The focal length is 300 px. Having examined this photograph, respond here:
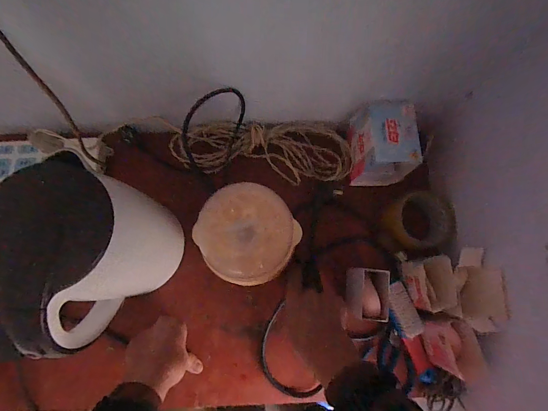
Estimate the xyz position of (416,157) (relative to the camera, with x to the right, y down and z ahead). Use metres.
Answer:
(0.205, -0.069, 0.436)

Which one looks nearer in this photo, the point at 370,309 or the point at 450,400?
the point at 370,309

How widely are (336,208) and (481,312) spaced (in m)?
0.245

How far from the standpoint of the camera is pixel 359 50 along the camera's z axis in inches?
19.02

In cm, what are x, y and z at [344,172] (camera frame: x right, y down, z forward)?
(11.6, -5.4, 50.0)

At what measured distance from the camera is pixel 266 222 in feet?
1.406

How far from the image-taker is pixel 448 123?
445 millimetres

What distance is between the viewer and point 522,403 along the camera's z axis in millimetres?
360

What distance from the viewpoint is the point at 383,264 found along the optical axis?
483mm

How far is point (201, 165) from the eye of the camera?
1.706ft

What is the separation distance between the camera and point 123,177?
0.549 m

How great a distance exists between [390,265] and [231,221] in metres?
0.263

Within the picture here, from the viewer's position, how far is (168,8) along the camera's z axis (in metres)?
0.458

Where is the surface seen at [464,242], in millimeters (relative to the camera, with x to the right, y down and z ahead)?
(275, 54, 439)

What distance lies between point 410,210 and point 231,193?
28.0 centimetres

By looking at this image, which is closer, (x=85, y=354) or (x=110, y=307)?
(x=110, y=307)

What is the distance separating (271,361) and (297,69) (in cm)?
48.0

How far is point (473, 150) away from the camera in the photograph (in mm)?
421

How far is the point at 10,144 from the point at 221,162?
0.363 m

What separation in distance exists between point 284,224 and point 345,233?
4.87 inches

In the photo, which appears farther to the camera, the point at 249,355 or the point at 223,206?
the point at 249,355
